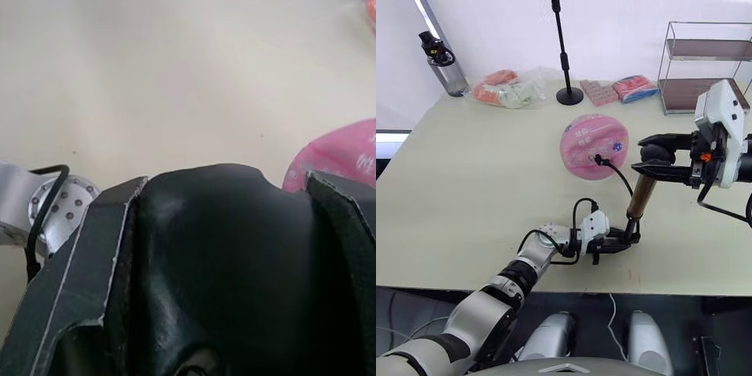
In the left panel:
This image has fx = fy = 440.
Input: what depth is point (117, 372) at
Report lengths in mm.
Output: 63 mm
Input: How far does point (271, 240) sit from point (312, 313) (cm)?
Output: 1.3 cm
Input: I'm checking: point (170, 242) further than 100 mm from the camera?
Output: No
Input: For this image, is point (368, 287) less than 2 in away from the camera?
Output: No
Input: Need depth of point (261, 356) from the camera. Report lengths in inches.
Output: 2.6 in
